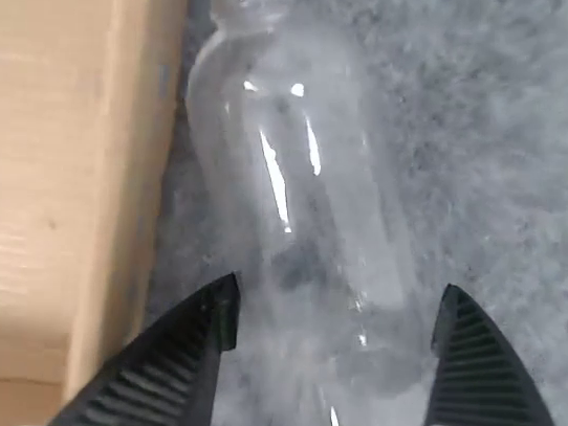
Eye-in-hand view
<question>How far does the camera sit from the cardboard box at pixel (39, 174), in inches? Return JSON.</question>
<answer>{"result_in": 4.9}</answer>
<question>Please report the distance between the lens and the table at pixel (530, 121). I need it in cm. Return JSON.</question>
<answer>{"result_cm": 13.4}</answer>
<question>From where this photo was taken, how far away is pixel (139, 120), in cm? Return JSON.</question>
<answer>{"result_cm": 7.9}</answer>
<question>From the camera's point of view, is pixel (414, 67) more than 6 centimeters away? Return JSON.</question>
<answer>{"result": true}</answer>
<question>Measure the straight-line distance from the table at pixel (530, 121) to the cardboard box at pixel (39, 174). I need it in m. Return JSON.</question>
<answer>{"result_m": 0.135}</answer>
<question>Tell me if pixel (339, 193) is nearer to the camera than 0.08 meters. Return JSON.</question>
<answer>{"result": false}</answer>
